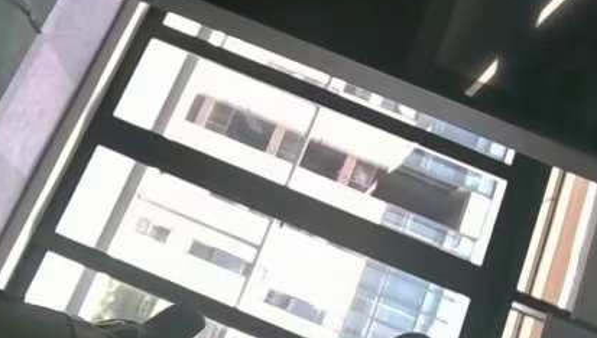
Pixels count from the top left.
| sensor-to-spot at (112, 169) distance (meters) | 2.29 |
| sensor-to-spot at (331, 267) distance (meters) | 2.25 |
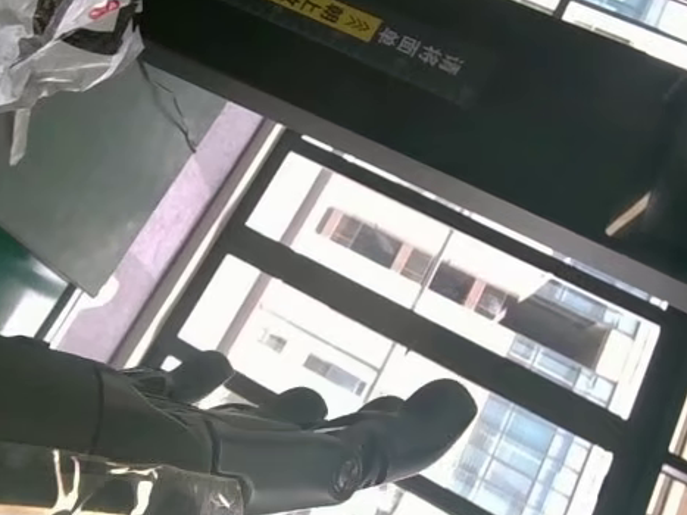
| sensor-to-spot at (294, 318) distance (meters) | 2.29 |
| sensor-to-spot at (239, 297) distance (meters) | 2.32 |
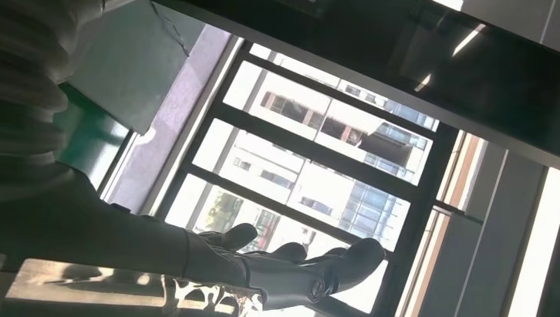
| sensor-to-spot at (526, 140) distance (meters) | 0.38 |
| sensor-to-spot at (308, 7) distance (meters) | 0.41 |
